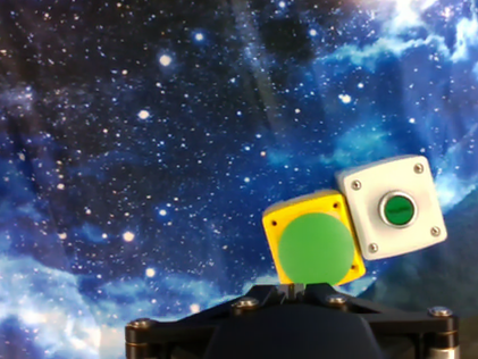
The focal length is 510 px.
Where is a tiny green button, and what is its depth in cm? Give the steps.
Pixel: (400, 206)
Endpoints: (384, 210), (413, 210)
Size in the image = 413 - 384 = 29 px
Physical size ≈ 2.3 cm
Distance from the camera = focal length × physical size / size in the image = 510 × 2.3 / 29 = 40.4 cm
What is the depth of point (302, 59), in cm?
47.5
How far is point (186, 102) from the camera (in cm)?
47.2
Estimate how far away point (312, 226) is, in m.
0.40
